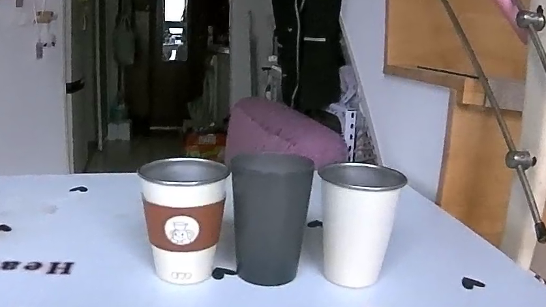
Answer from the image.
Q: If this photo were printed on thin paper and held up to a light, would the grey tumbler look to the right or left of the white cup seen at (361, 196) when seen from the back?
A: right
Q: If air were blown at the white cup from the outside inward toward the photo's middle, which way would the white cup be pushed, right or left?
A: left
